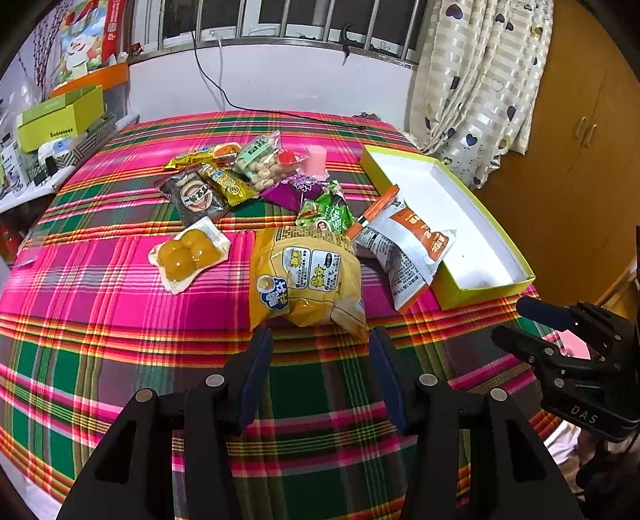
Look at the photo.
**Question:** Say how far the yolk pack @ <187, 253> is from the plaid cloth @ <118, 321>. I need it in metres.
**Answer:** Approx. 0.09 metres

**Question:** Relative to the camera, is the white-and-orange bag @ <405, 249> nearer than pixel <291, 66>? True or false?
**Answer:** True

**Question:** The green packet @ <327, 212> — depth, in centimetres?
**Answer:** Approx. 23 centimetres

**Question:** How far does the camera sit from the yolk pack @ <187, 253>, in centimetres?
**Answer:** Approx. 19 centimetres

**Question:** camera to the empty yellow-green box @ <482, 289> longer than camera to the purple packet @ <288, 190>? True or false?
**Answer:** False

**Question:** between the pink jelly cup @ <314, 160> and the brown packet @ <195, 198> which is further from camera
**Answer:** The pink jelly cup

